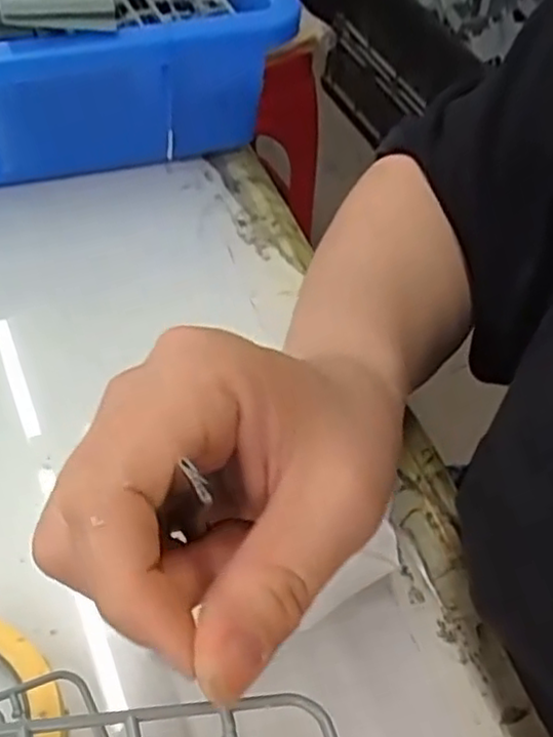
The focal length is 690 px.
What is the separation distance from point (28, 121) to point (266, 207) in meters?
0.140

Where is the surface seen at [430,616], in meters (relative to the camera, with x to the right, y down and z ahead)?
(0.066, 0.107, 0.287)

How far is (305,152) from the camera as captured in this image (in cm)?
142.9

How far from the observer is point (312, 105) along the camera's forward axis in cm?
138.6

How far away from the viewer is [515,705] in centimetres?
26.3

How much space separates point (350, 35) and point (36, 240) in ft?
5.818

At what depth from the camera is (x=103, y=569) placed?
133 mm

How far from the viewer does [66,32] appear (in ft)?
1.281

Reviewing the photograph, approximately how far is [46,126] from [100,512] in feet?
1.092

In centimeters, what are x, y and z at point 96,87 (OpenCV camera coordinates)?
(-9.6, -13.6, 40.8)

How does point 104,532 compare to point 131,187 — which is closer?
point 104,532

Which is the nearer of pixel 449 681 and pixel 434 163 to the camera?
pixel 449 681

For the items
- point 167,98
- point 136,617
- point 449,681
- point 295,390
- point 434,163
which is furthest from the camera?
point 167,98

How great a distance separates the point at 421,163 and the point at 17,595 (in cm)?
27.3

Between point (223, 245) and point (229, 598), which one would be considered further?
point (223, 245)

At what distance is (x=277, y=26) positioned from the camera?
1.393 ft

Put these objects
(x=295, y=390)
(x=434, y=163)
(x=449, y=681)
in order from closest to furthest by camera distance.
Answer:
(x=295, y=390)
(x=449, y=681)
(x=434, y=163)

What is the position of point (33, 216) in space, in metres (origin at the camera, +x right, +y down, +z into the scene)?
(-0.144, -0.082, 0.435)

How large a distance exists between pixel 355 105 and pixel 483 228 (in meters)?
1.895

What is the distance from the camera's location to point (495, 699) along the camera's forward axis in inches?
10.37

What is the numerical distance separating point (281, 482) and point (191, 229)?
298mm

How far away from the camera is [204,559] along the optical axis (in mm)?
159

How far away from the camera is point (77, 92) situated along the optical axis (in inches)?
15.97
